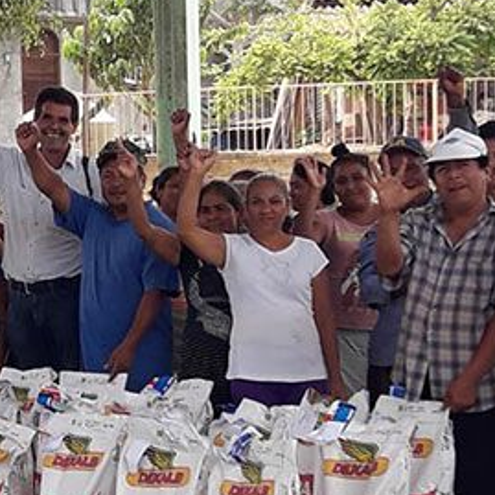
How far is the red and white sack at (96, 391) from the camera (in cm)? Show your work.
Endpoints: (57, 386), (126, 392)
Actual span ≈ 24.1 cm
Span in pixels = √((126 − 57)² + (392 − 386)²) = 69 px
Focal length ≈ 1470 px
Distance = focal length × actual span / span in pixels = 1470 × 24.1 / 69 = 513.4 cm
